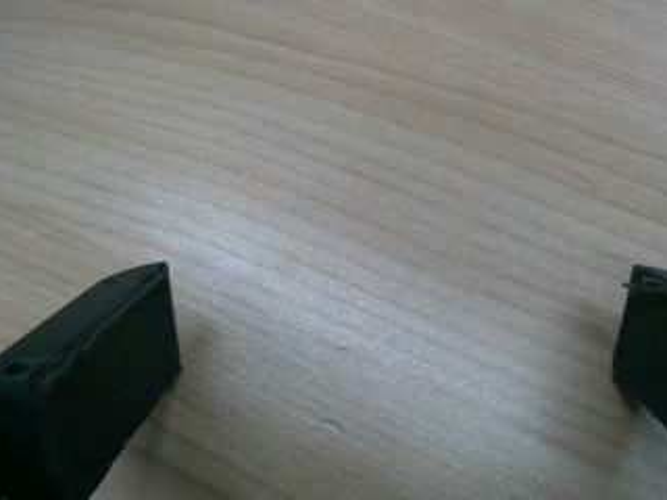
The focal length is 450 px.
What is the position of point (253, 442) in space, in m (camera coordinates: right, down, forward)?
(-0.016, 0.039, 0.091)

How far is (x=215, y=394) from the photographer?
95 mm

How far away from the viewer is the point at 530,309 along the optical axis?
3.91 inches

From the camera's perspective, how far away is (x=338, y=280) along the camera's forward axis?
10.4 centimetres

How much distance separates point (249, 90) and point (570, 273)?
0.318 ft

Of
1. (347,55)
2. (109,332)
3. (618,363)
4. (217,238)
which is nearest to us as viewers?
(109,332)

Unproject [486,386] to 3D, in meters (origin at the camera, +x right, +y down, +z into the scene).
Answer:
(0.032, 0.029, 0.093)

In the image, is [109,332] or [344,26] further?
[344,26]

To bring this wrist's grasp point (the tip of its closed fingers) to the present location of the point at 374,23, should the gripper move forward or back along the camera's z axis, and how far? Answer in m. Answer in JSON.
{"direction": "forward", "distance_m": 0.025}

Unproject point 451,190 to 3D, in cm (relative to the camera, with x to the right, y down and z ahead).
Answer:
(3.0, -1.5, 11.3)

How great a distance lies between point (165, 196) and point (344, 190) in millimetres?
45

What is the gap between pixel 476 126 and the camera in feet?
0.394

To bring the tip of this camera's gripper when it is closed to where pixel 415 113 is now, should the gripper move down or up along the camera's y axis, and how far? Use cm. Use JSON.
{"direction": "up", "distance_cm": 4.6}

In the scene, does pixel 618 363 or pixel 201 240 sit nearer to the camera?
pixel 618 363

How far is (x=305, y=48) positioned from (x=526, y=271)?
0.089 meters

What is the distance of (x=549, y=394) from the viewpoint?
0.092 m

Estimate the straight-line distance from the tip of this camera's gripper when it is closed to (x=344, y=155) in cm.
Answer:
3.6

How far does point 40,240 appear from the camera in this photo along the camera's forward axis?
0.112 metres

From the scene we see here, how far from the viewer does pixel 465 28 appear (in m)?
0.135

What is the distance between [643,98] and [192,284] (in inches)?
5.11

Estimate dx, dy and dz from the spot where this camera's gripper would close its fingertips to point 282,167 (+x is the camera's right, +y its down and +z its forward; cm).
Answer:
(-2.7, -3.0, 0.6)

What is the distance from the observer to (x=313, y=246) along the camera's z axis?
10.8 cm

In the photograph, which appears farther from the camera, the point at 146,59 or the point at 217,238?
the point at 146,59

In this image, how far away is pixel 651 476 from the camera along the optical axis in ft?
0.278

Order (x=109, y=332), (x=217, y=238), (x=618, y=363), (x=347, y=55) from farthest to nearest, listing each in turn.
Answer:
(x=347, y=55) > (x=217, y=238) > (x=618, y=363) > (x=109, y=332)

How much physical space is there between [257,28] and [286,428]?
115 mm

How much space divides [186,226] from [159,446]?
0.163 ft
